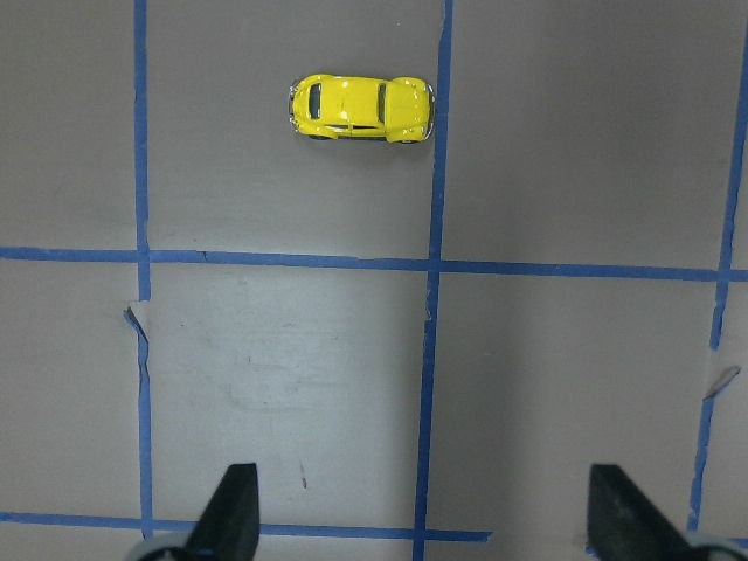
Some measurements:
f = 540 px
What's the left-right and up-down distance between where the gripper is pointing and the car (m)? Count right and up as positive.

[-0.049, 0.161]

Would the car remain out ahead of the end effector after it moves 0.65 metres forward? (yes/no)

no

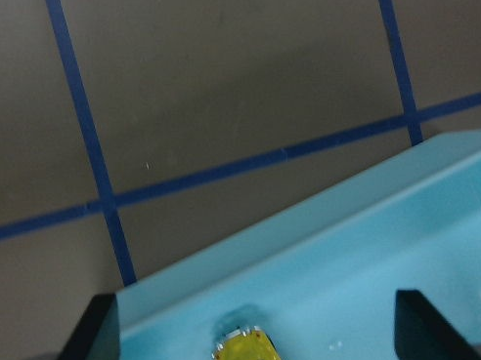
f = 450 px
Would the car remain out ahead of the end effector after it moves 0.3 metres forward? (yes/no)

no

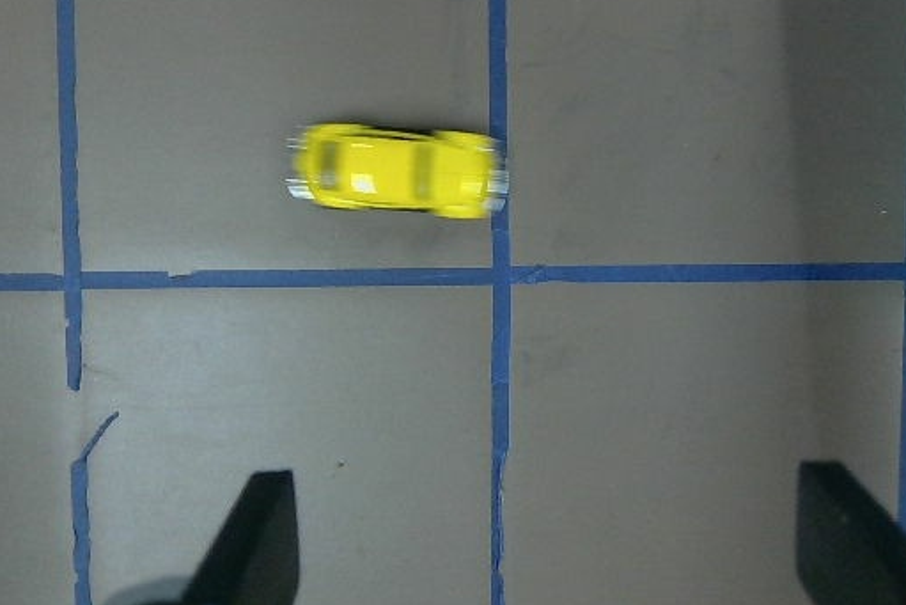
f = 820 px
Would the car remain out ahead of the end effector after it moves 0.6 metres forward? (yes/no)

no

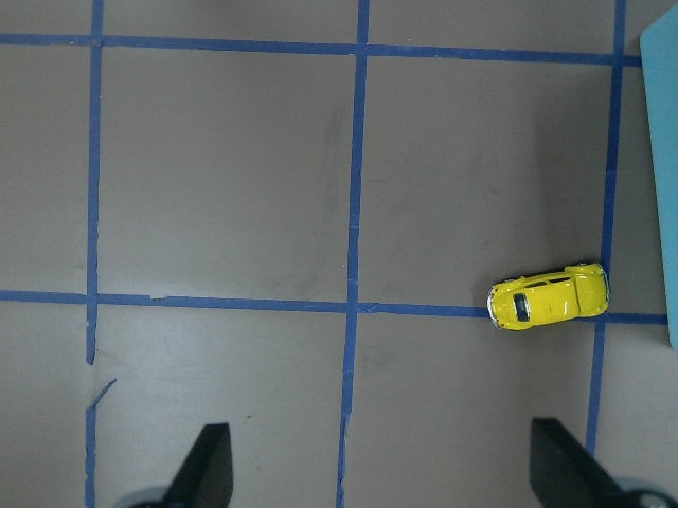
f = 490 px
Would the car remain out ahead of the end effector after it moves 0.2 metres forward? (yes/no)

yes

